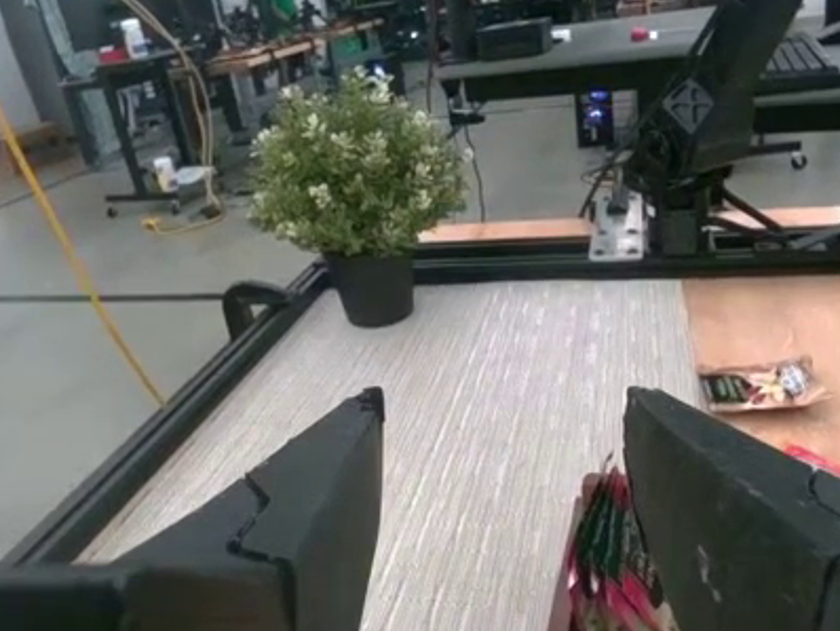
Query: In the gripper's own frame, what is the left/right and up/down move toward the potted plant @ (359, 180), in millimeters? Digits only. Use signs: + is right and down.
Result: (-69, 47)
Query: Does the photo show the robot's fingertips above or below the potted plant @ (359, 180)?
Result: below
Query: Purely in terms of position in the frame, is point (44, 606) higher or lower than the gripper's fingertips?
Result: lower
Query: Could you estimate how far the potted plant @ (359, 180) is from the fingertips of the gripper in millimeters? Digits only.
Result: 440
